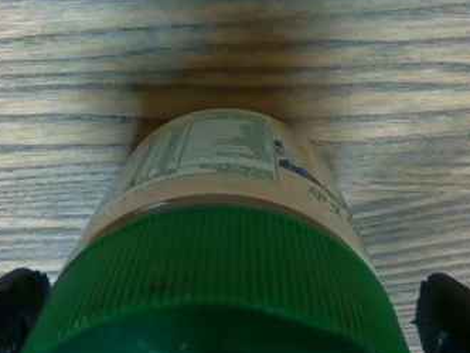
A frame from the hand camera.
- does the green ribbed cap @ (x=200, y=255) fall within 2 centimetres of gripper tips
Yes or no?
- no
